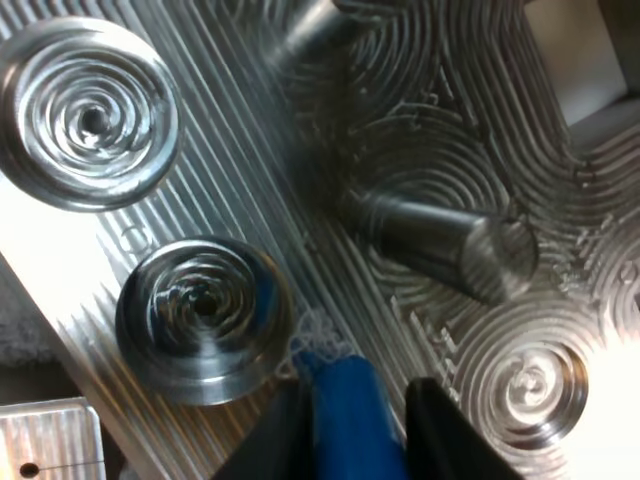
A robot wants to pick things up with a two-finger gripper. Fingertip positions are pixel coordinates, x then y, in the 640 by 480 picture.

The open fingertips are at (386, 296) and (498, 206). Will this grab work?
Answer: Yes

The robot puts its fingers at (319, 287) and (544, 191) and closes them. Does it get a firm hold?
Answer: Yes

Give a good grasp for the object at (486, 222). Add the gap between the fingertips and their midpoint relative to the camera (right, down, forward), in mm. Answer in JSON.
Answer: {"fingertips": [[401, 318], [462, 157]], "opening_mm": 39, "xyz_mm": [24, -3, 139]}

